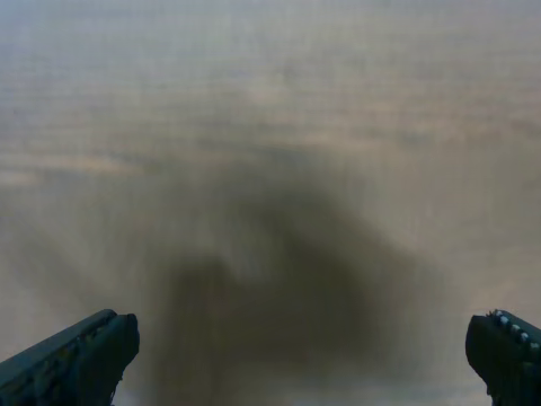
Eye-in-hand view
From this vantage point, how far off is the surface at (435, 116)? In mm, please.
Roughly 240 millimetres.
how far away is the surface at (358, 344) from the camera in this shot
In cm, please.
17.6 centimetres, roughly.
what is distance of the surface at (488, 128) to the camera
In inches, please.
I'd say 9.2 inches.
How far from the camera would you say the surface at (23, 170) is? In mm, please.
Close to 232 millimetres.
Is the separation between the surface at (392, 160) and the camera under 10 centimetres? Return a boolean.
false
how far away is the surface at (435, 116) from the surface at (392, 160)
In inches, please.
Somewhere around 2.0 inches.
